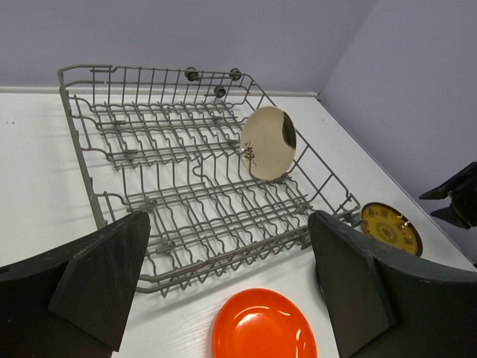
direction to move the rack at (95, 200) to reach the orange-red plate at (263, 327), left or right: right
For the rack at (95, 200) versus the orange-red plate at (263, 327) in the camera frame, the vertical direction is up.
